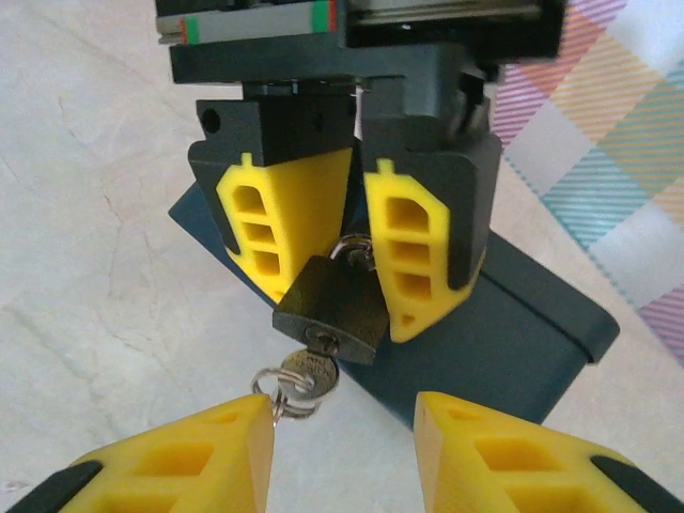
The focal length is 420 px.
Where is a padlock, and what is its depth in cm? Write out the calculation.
Pixel: (332, 312)
Edges: (292, 285), (387, 333)
Size in the image = √((387 − 292)² + (333 − 285)²) = 106 px
Actual size ≈ 3.1 cm
Depth = focal length × actual size ÷ size in the image = 420 × 3.1 ÷ 106 = 12.3 cm
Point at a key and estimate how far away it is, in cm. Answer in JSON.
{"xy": [310, 372], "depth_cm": 11.4}
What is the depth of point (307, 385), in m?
0.112
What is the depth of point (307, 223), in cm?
13.2
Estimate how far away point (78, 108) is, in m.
0.340
